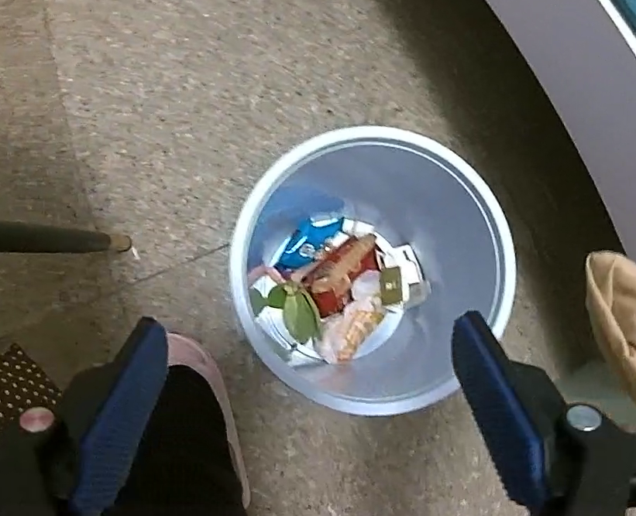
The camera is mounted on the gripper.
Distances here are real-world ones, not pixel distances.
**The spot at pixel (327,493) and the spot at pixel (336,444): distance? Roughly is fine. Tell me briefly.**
About 8 cm, straight-line.

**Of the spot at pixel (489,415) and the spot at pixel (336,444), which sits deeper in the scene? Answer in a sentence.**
It's the spot at pixel (336,444).

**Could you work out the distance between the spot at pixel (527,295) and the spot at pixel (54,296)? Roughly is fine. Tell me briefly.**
approx 69 cm

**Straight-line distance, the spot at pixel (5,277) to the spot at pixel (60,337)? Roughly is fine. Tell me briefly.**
roughly 13 cm

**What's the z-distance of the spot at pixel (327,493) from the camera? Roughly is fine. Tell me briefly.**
61 cm from the camera.

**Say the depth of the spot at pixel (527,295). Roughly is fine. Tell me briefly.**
67 cm or so.

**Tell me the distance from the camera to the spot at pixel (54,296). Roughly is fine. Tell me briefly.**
Depth: 60 cm.

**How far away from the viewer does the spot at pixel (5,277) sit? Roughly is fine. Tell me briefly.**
Roughly 60 cm.

